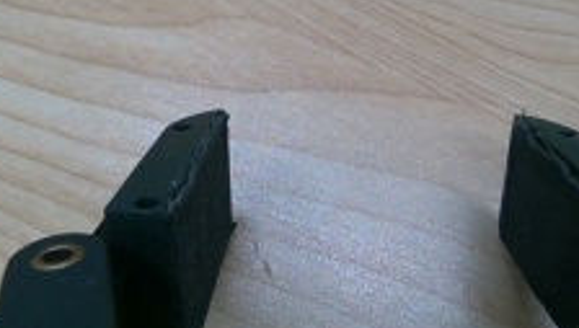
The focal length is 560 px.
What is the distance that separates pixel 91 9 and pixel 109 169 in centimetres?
5.0

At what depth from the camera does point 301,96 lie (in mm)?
126

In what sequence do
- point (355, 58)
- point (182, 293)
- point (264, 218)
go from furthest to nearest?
point (355, 58) > point (264, 218) > point (182, 293)

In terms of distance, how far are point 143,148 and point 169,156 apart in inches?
1.74

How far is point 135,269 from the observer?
6.8 centimetres

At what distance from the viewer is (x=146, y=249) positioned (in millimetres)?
67

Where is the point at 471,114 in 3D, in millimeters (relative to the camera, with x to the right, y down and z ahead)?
(40, -11, 121)

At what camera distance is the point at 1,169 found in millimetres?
118

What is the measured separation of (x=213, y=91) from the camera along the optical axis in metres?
0.127

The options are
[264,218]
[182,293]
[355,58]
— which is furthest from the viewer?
[355,58]

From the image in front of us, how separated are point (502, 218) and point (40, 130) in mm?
97

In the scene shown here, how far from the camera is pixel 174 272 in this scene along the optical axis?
68mm

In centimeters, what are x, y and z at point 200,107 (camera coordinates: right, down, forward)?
(-2.0, -1.3, 12.5)

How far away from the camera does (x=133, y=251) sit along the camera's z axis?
0.220ft

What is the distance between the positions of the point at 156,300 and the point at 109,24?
92 millimetres

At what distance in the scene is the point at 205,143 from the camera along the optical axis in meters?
0.081

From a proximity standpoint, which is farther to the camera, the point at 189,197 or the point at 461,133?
the point at 461,133

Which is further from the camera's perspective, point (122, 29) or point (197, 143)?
point (122, 29)

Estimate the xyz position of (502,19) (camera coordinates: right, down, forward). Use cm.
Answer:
(5.4, -3.7, 13.7)

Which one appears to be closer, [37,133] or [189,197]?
[189,197]

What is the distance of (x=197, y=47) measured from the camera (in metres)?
0.135

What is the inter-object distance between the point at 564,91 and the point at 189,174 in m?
0.093

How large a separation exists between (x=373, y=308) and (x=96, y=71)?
0.083 metres
